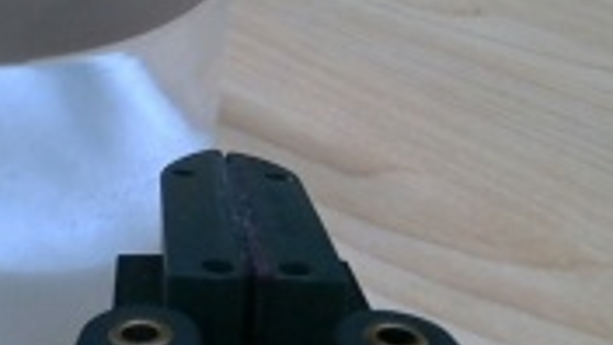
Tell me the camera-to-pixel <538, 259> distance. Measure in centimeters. ~19.7 centimeters
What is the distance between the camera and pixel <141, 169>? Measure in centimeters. ~12.9 centimeters
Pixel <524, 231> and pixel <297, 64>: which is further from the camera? pixel <297, 64>
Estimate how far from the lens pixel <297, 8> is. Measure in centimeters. ~27.1 centimeters
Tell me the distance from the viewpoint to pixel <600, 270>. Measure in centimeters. ~19.8 centimeters
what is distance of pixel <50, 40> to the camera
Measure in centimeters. ~10.0 centimeters
